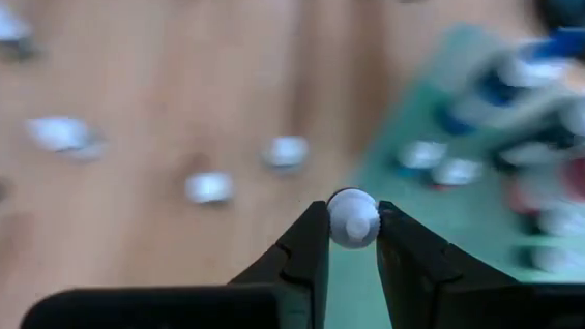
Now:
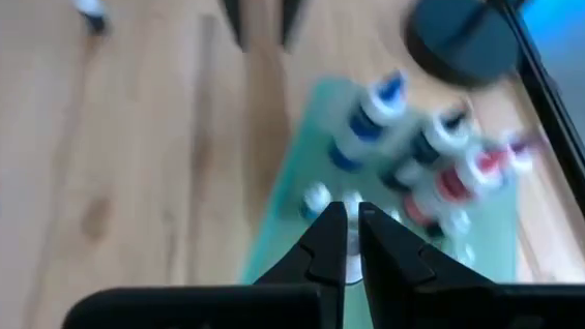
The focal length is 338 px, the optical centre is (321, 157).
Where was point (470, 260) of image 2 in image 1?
[579, 265]
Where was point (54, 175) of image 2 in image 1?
[150, 116]
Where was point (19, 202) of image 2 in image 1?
[119, 141]
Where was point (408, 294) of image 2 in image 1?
on the gripper
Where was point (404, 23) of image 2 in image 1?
out of view
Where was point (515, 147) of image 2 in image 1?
out of view
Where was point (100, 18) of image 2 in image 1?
out of view
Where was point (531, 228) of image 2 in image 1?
out of view
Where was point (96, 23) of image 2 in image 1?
out of view
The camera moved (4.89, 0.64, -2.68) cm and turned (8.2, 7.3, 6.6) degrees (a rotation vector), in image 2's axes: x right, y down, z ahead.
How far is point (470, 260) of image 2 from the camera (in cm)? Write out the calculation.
Same point in image 1: (579, 265)
Lens distortion: small
Corrected for the turn = (579, 265) rotated by (-8.2, -7.3, -6.6) degrees = (540, 281)
Disparity in x = 540 - 470 = 70 px
Pixels from centre = 540 - 321 = 219 px
Depth = (focal length * move right - pixels from centre * move ahead) / disparity = (338 * 4.89 - 219 * (-2.68)) / 70 = (1652.82 - (-586.92)) / 70 = 2239.74 / 70 = 32.0 cm
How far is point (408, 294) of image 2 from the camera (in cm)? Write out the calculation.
Same point in image 1: it moves with the camera, so can't triangulate
Depth ~ 5.9 cm
